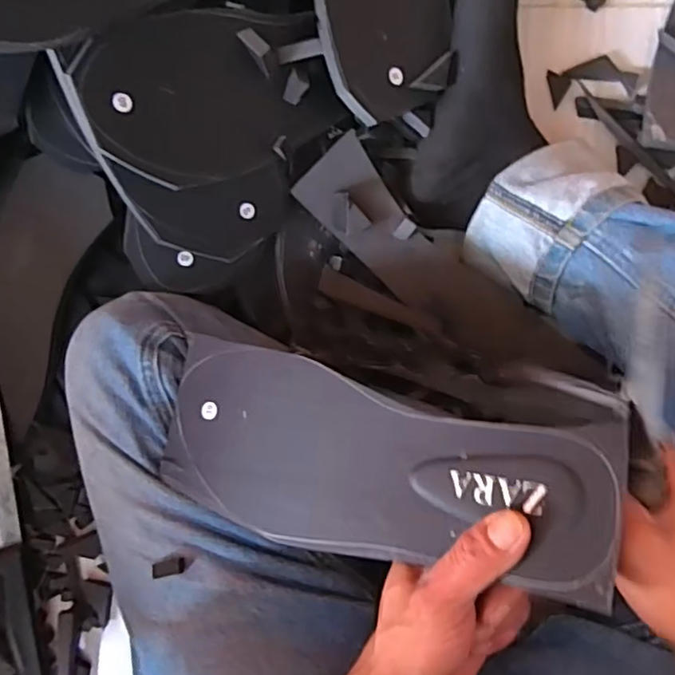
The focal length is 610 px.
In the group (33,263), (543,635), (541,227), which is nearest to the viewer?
(543,635)

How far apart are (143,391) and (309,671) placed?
205mm

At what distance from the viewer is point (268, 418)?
1.179 feet

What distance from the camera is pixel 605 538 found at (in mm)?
269

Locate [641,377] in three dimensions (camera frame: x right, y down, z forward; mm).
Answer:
(132, 18, 266)

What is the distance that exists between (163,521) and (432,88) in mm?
348

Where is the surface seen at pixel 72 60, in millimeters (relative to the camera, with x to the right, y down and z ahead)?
(-153, -160, 352)

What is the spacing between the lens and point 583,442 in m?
0.280

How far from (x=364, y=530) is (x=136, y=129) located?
27.3cm

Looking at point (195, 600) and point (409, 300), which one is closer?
point (195, 600)

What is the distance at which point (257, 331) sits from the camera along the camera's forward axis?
0.458m

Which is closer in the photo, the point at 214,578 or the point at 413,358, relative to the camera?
the point at 214,578

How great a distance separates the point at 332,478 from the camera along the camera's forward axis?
335 mm

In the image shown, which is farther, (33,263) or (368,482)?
(33,263)

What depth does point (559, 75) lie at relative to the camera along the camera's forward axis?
0.486m

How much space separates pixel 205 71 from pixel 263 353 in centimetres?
18.5

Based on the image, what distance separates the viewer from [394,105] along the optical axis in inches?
17.08

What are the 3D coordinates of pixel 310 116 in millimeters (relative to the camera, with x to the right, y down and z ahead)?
(-19, -157, 434)

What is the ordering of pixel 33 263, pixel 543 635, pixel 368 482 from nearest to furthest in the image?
pixel 368 482
pixel 543 635
pixel 33 263

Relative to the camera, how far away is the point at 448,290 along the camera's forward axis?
0.457 meters

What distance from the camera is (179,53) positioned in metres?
0.377

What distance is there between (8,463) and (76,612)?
144 millimetres

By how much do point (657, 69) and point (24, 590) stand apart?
65.8cm
